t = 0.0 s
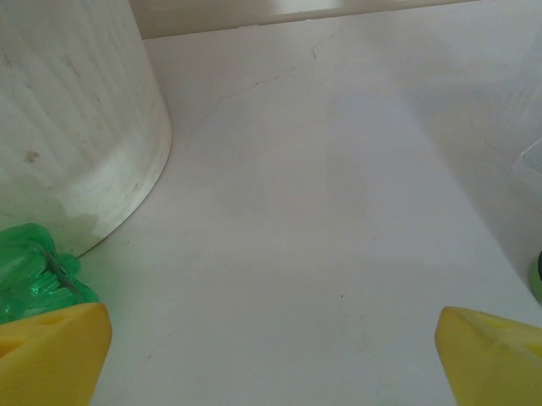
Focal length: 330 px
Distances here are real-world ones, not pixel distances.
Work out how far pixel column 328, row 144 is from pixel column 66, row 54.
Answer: 6.4 inches
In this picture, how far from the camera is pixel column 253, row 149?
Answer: 9.5 inches
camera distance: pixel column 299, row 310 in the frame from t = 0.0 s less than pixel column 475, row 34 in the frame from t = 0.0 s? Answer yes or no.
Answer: yes
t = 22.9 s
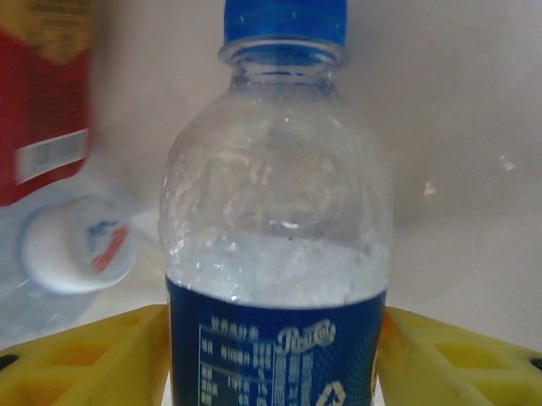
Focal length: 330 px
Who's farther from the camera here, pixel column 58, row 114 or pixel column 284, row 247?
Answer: pixel column 58, row 114
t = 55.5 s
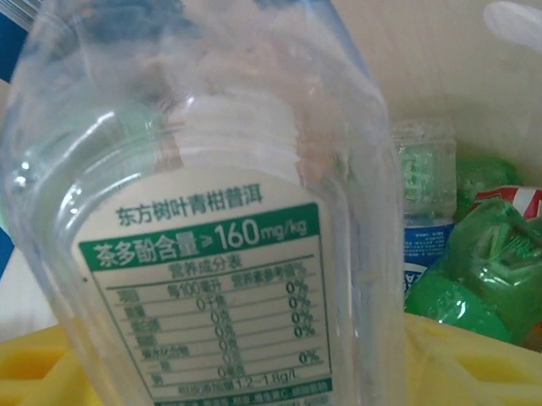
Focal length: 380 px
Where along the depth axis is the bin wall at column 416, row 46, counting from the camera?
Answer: 10.1 inches
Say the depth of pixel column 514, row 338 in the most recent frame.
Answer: 7.7 inches
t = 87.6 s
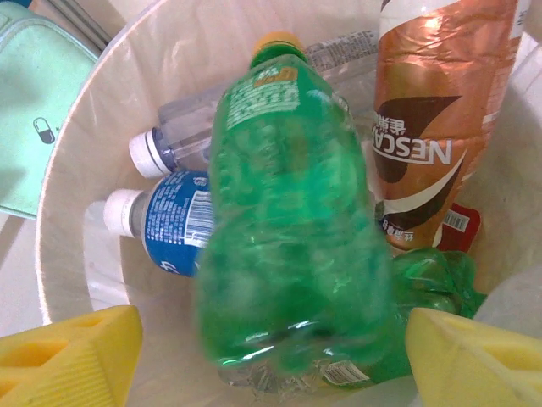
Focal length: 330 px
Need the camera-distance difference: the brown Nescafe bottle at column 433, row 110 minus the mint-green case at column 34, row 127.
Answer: -12.3 inches
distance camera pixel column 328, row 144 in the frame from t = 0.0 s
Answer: 9.3 inches
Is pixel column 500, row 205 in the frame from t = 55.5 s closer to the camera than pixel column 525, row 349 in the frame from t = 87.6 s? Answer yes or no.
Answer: no
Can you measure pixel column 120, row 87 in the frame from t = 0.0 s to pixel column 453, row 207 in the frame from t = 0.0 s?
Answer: 7.9 inches
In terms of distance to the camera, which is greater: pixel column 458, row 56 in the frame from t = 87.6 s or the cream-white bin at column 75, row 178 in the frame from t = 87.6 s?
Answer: the cream-white bin at column 75, row 178 in the frame from t = 87.6 s
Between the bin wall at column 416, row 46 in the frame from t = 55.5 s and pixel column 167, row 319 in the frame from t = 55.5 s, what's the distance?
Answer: 10.2 inches
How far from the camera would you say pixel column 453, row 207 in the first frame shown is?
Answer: 7.5 inches
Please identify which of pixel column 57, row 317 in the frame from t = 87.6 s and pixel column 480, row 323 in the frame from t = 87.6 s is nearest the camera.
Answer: pixel column 480, row 323 in the frame from t = 87.6 s
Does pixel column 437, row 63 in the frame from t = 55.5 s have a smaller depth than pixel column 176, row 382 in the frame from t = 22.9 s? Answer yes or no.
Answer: no
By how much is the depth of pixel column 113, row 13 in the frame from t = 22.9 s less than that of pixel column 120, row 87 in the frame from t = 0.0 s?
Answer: 3.1 inches
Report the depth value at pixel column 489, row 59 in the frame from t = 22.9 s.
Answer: 3.6 inches
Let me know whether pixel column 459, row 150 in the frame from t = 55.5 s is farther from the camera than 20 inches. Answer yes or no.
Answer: no
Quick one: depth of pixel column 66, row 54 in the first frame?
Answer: 5.9 inches
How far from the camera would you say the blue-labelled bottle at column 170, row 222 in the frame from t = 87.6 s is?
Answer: 7.0 inches
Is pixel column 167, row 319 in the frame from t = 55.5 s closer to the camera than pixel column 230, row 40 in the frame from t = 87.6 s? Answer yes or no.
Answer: yes
